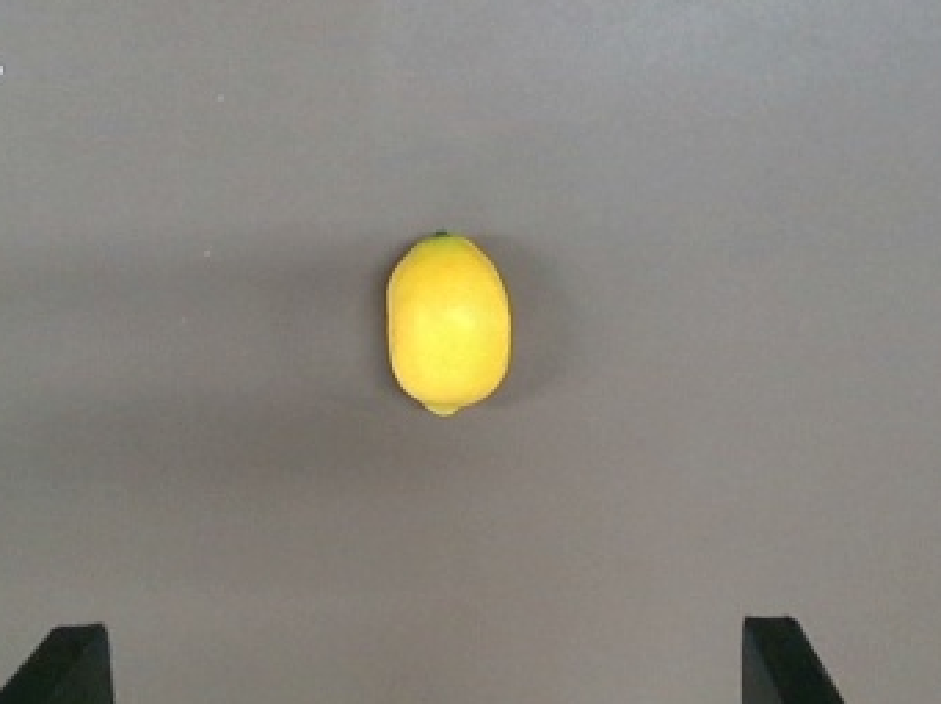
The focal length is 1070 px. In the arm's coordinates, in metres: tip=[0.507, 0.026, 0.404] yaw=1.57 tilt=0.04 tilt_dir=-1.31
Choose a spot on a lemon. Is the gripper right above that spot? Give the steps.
Lemon: pixel (445, 288)
Where the gripper would land: (499, 275)
Error right in the image: about -0.025 m
Error up in the image: about -0.003 m
Image right, in the arm's axes = (cos(yaw), sin(yaw)) = (cos(1.57), sin(1.57)) = (0.001, 1.000)
Image up, in the arm's axes = (-sin(yaw), cos(yaw)) = (-1.000, 0.001)
Move = error right * image right + error up * image up = -0.025 * (0.001, 1.000) + (-0.003) * (-1.000, 0.001) = (0.003, -0.025) m
Goal = tip + move = (0.507, 0.026) + (0.003, -0.025) = (0.510, 0.001) m
Distance to move = sqrt(0.003^2 + (-0.025)^2) = 0.025 m
Lined up (within 0.02 m)? 0.025 >= 0.02, so no
